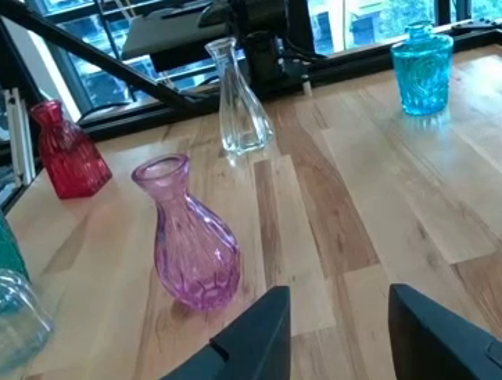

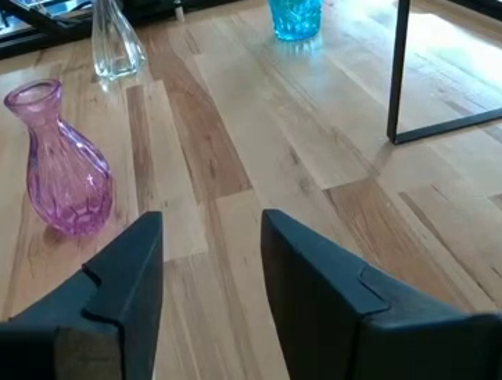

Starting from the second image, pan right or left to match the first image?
left
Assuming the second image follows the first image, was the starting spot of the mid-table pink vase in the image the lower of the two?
yes
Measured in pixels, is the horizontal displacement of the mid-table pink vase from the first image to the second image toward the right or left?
left
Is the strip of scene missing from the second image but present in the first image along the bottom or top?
top
